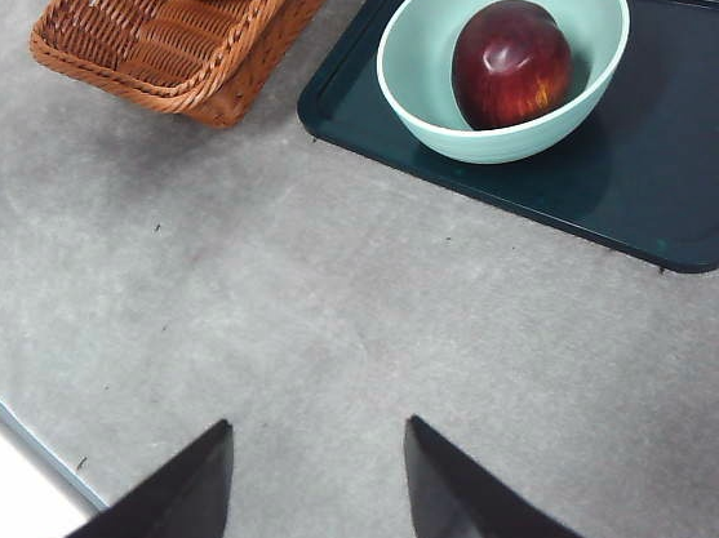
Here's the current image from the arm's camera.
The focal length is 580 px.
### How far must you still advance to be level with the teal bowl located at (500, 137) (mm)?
176 mm

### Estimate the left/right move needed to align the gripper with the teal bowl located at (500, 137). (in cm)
right 8.5 cm

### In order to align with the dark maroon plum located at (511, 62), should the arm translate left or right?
right

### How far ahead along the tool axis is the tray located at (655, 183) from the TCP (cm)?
19.1 cm

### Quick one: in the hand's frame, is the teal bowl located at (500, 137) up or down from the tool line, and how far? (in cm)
up 4.4 cm

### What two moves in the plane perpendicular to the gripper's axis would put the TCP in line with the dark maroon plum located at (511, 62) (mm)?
right 95 mm; up 76 mm

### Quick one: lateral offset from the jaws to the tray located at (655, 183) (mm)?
right 170 mm

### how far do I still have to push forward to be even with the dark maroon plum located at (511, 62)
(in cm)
20.3 cm

